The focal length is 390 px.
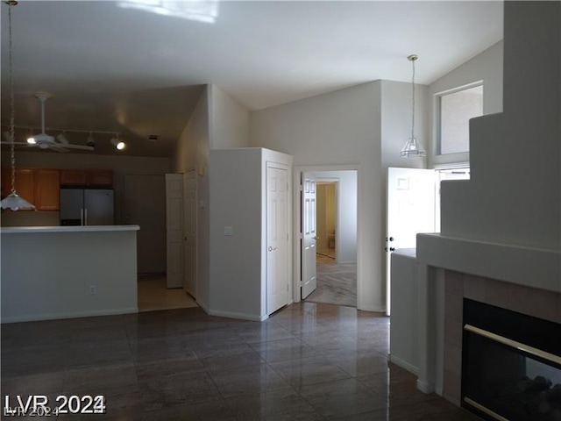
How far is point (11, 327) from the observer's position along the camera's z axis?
473 centimetres

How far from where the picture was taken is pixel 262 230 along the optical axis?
200 inches

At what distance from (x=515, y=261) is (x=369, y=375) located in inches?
65.7

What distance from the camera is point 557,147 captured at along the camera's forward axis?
228 cm

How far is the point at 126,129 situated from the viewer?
282 inches

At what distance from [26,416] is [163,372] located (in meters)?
1.05

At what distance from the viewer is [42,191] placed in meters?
7.73

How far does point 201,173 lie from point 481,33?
3.88m

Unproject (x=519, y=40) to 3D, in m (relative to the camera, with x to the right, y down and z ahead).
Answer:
(1.51, -1.07, 2.48)

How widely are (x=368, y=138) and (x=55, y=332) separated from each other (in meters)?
4.63

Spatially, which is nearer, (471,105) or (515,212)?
(515,212)

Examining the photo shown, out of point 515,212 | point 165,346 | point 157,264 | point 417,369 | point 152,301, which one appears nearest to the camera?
point 515,212

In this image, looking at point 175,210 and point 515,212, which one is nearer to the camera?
point 515,212

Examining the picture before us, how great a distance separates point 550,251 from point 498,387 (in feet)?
3.53

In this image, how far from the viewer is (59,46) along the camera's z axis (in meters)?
4.18

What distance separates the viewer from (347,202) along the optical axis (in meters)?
9.90

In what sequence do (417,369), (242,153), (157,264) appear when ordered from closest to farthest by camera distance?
(417,369)
(242,153)
(157,264)

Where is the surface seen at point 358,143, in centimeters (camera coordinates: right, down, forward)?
(111, -95, 554)

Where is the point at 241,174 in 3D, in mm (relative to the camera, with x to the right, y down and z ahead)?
(-509, -463, 5121)

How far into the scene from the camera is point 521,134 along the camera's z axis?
2.48 metres

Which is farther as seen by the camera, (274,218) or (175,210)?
(175,210)

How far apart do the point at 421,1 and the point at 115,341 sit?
4530mm

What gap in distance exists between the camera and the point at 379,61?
4.70 meters
